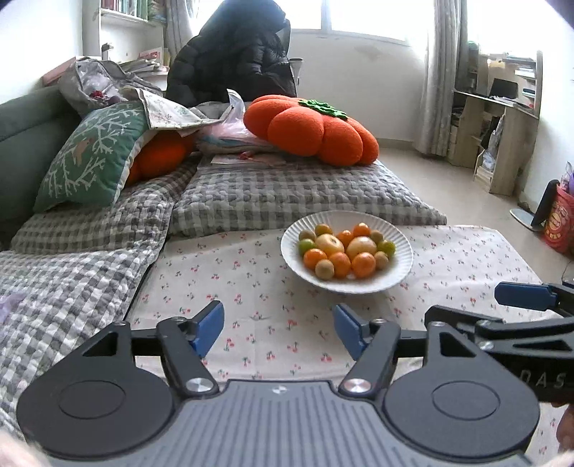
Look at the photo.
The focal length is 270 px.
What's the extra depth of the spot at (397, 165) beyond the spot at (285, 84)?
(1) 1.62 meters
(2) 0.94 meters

2

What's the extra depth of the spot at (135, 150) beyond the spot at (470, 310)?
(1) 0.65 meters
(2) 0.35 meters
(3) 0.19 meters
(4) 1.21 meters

3

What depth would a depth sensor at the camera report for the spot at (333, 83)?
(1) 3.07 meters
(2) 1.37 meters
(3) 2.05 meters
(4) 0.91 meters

3

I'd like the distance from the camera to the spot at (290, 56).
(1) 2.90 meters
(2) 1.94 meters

2

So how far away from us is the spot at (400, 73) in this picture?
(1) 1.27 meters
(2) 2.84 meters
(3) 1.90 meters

3

